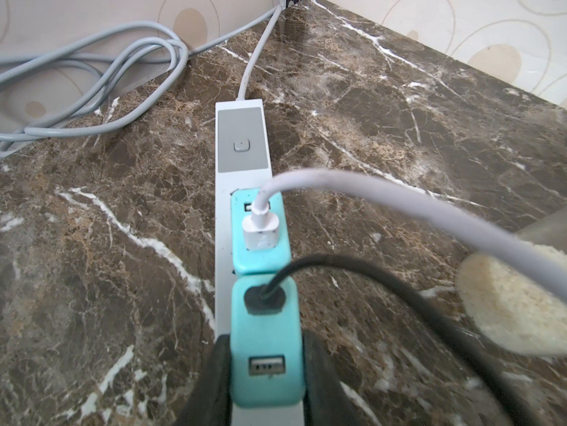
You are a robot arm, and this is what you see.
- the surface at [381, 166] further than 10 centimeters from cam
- Yes
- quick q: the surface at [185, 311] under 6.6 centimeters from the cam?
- No
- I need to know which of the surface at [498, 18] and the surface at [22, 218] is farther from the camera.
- The surface at [498, 18]
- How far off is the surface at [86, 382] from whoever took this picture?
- 13.7 centimeters
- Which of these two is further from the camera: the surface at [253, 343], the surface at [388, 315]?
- The surface at [388, 315]
